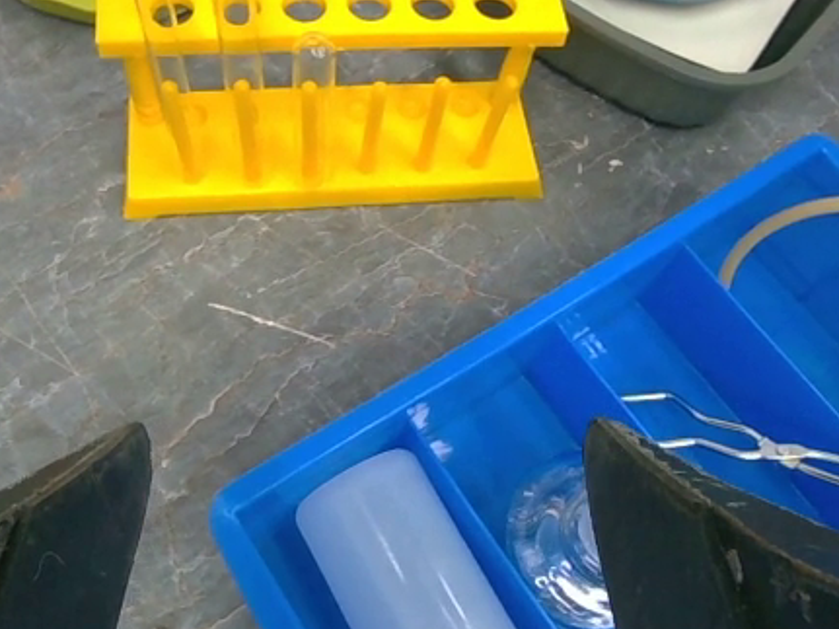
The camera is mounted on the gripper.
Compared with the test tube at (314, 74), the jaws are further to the right in the image.
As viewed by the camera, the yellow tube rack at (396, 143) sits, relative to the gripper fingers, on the right.
